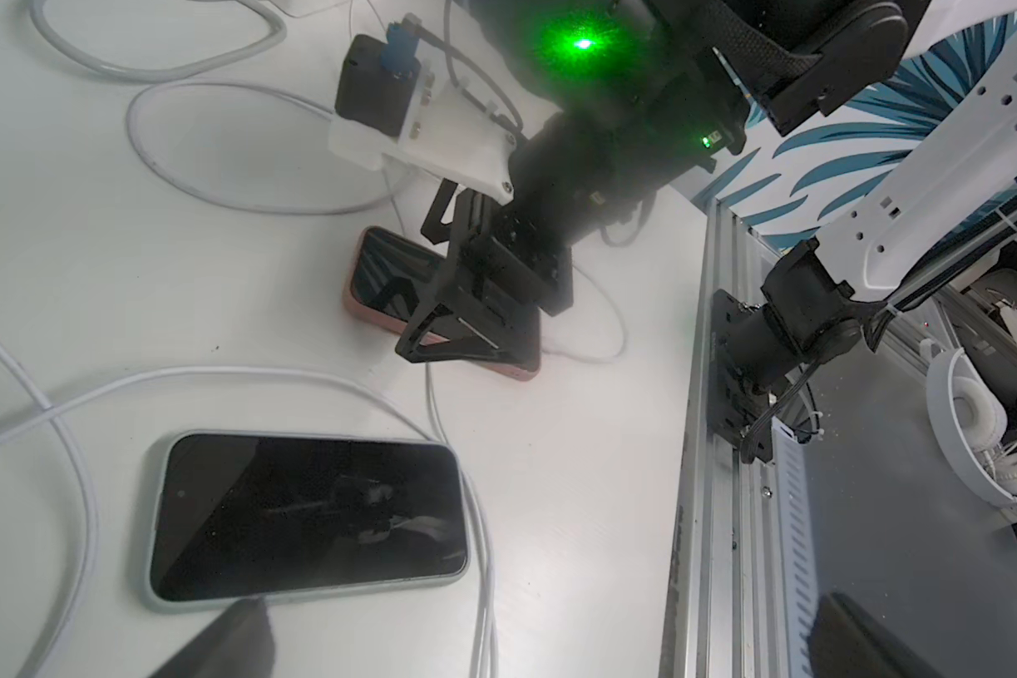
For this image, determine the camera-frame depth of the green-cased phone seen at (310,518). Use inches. The green-cased phone seen at (310,518) is at a depth of 10.9 inches.
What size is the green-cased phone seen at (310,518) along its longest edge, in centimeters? The longest measurement of the green-cased phone seen at (310,518) is around 14.9 centimeters.
